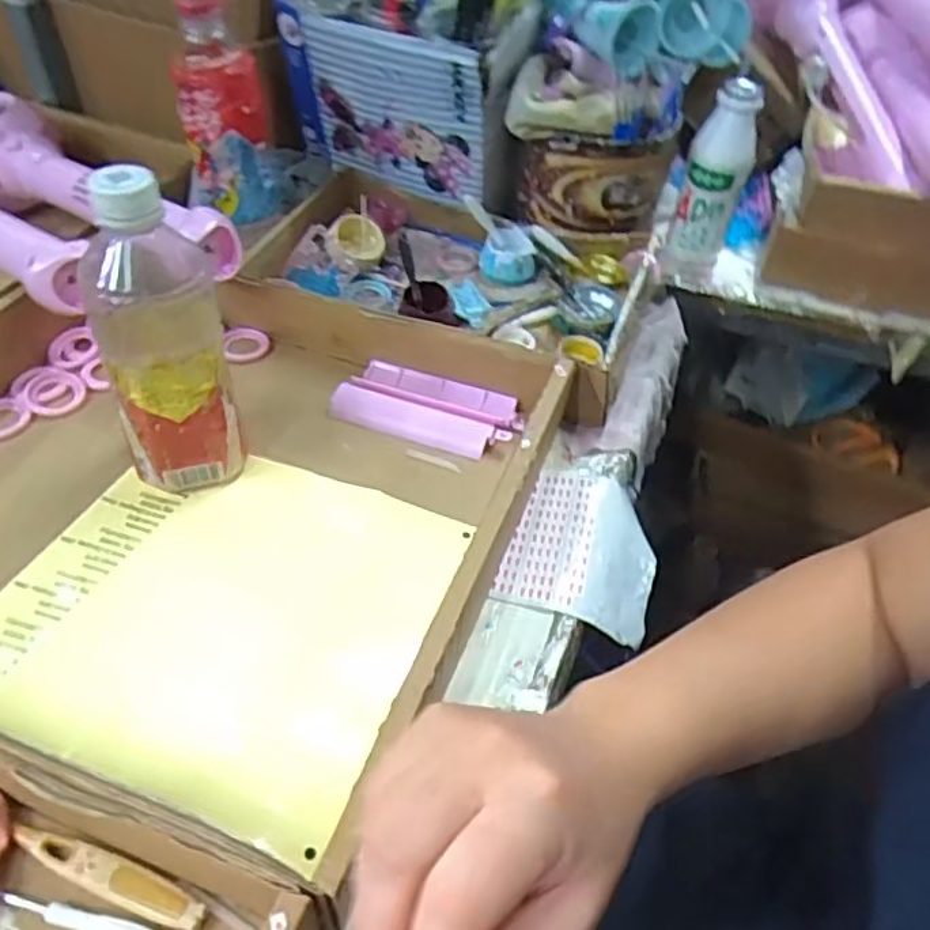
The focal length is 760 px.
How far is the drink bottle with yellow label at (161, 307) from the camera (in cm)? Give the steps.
Edge pixels: (118, 164), (190, 491)
Real span ≈ 18.4 cm
Span in pixels = √((190 − 118)² + (491 − 164)²) = 335 px
Depth = focal length × real span ÷ span in pixels = 760 × 18.4 ÷ 335 = 41.7 cm
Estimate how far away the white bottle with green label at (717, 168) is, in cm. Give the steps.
Edge pixels: (753, 79), (672, 281)
Real span ≈ 18.4 cm
Span in pixels = √((753 − 672)² + (281 − 79)²) = 218 px
Depth = focal length × real span ÷ span in pixels = 760 × 18.4 ÷ 218 = 64.1 cm
